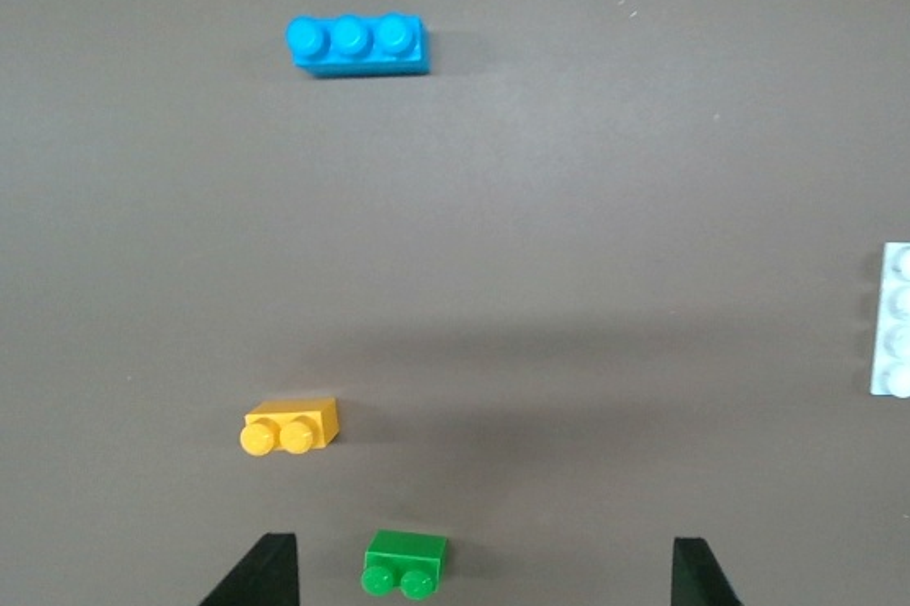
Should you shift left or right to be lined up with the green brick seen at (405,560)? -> left
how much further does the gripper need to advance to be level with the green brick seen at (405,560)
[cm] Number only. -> 34.3
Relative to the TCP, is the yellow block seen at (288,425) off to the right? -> No.
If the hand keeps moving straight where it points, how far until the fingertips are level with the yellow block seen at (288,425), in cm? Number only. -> 32.4
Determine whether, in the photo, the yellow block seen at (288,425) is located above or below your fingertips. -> Above.
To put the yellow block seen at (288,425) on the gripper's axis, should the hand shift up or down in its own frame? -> down
